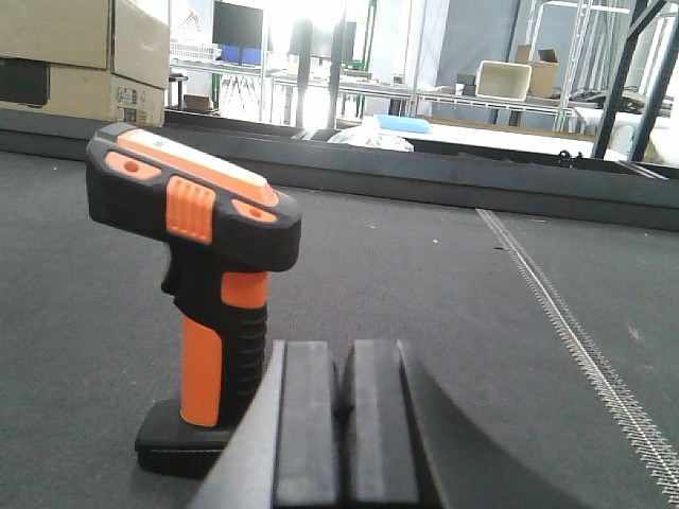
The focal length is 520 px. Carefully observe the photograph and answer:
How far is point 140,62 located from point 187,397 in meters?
0.902

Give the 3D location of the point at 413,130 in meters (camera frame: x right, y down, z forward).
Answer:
(0.322, -0.465, 2.263)

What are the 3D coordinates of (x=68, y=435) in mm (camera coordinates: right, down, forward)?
(-162, 118, 319)

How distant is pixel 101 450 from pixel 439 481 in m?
0.299

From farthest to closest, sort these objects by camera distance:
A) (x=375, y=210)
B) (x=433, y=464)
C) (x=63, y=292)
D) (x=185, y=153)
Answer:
(x=375, y=210) → (x=63, y=292) → (x=185, y=153) → (x=433, y=464)

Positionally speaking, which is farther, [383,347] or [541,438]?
[541,438]

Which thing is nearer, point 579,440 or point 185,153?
point 185,153

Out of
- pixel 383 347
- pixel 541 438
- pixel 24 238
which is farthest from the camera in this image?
pixel 24 238

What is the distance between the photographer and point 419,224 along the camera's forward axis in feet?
2.640

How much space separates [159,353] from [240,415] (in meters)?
0.139

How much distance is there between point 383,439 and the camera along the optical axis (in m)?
0.085

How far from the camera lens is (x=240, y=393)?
293mm

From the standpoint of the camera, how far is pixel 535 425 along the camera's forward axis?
375 mm

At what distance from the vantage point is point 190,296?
0.893ft

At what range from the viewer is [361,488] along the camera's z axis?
7.4 centimetres

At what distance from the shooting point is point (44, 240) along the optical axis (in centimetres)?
59.9

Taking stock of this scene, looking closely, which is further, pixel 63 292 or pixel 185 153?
pixel 63 292

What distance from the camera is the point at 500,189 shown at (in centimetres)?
91.3

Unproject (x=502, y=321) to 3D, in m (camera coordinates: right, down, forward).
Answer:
(0.163, 0.083, 0.526)

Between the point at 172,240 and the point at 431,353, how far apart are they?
276 mm

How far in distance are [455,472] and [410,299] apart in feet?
1.587

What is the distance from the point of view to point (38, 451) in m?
0.304

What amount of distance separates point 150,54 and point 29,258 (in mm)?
651
